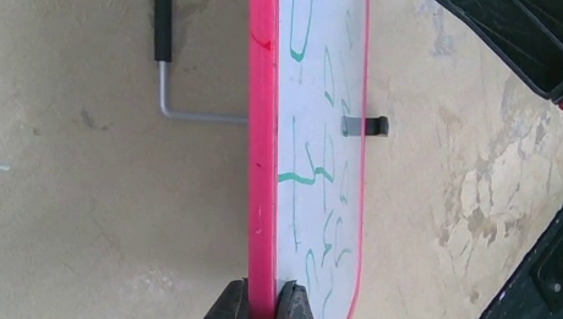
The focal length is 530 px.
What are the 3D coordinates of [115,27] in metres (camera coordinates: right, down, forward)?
(-0.096, -0.076, 0.315)

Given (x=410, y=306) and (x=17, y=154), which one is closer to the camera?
(x=17, y=154)

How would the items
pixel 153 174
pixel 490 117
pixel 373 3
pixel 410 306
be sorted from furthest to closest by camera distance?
pixel 490 117 > pixel 410 306 > pixel 373 3 > pixel 153 174

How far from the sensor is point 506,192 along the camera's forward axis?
1.702 feet

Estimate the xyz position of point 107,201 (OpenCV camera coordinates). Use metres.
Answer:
(-0.104, 0.025, 0.314)

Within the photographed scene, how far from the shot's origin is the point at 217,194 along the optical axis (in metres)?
0.352

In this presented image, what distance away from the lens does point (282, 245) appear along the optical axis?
128 mm

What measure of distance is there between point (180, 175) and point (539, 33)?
216 millimetres

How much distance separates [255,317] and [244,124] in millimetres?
250

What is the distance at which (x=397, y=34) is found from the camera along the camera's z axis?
432 millimetres

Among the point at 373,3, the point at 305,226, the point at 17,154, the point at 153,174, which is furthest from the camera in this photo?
the point at 373,3

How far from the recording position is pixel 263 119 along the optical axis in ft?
0.395

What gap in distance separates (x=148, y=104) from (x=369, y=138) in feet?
0.586

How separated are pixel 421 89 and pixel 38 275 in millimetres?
323

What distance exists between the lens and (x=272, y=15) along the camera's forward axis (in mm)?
119

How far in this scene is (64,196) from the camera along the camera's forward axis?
11.88 inches

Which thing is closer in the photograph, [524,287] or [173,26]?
[173,26]

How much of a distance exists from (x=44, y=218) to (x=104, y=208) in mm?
33

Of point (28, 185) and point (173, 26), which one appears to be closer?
point (28, 185)

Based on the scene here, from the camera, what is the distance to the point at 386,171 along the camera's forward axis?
1.419 ft

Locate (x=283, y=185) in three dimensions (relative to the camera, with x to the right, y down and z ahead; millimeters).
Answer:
(1, 7, 130)

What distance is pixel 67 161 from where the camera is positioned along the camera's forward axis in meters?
0.303

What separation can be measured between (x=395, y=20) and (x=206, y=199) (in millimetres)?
214
